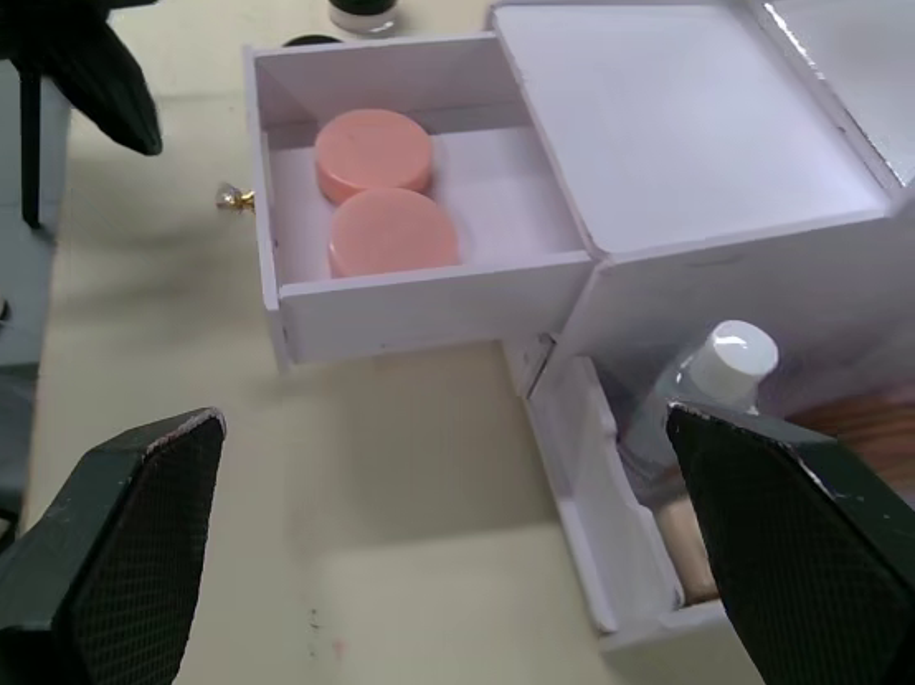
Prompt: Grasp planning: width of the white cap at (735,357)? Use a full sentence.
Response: In reality, the white cap at (735,357) is 2.2 cm wide.

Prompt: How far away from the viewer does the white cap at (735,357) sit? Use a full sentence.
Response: In this image, the depth of the white cap at (735,357) is roughly 21.5 cm.

